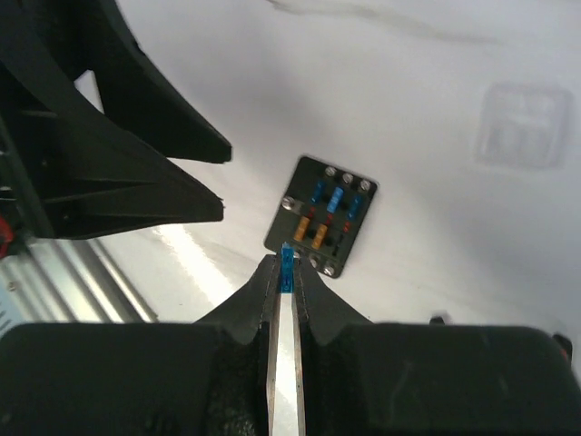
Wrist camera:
Compute the norm of the vector from the spot at pixel [387, 44] to the spot at pixel [42, 309]. Answer in m. Round it. Digits only.
0.41

Would you say the spot at pixel [256, 150] lies more than 0.54m from where the camera is? Yes or no?
no

Tell me how far into the scene the spot at pixel [218, 275] sits, measured from the camera. Answer in m. Round it. Digits only.
0.32

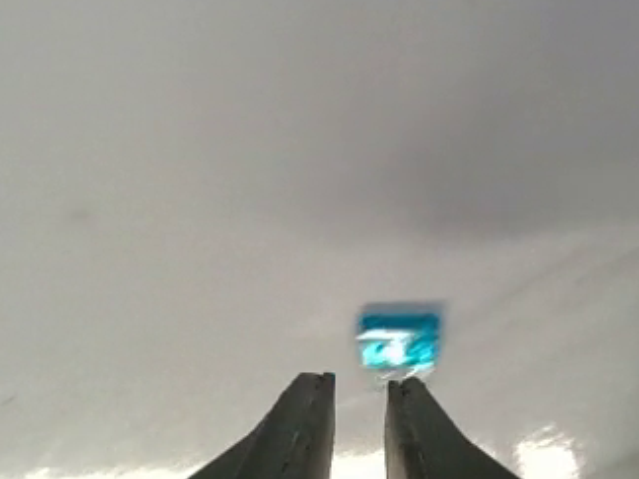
Compute the norm of the vector from the spot at pixel [576, 101] to the spot at pixel [210, 308]. Answer in m. Round it. Digits only.
0.09

Would you say the spot at pixel [210, 308] lies more than 0.1m from where the camera is? Yes or no?
yes

Tell me how far into the scene the spot at pixel [594, 95] sits, measured from the camera. Answer in m. Round it. Digits only.
0.16

